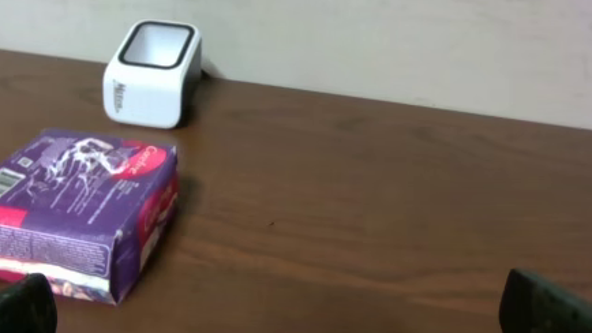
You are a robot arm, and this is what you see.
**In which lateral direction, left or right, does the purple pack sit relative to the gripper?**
left

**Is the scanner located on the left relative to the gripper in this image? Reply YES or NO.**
YES

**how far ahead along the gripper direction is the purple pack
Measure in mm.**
155 millimeters

